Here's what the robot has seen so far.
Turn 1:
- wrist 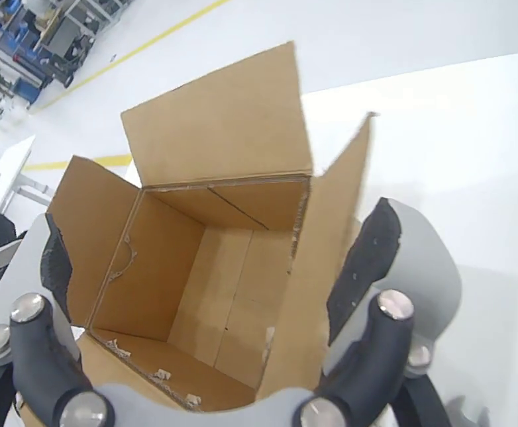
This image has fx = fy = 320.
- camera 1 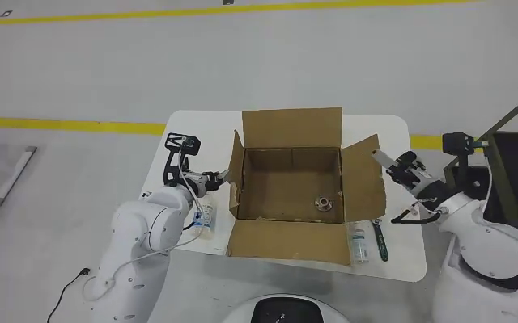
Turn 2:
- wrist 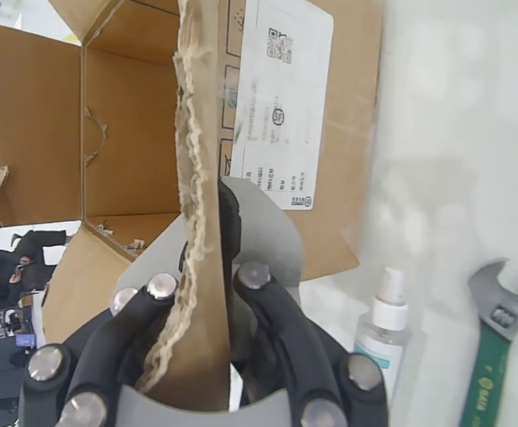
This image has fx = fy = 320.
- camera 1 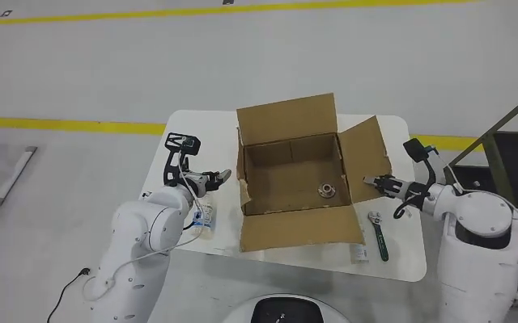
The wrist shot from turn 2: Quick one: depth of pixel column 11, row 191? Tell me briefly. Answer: 319 millimetres, roughly.
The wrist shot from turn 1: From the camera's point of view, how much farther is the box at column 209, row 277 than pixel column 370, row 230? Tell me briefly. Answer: Roughly 422 millimetres farther from the camera.
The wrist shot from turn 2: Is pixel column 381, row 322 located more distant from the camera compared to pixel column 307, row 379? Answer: yes
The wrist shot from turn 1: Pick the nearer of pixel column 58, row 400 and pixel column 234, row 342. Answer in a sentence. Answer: The nearer one is pixel column 58, row 400.
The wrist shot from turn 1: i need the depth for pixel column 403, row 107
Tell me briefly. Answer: Estimated at 463 millimetres.
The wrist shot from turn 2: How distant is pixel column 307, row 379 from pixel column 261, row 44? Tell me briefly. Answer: Around 164 millimetres.
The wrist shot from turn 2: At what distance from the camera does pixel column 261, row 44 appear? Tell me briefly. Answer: About 170 millimetres from the camera.
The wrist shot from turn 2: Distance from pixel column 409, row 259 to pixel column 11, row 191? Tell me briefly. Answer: Estimated: 407 millimetres.
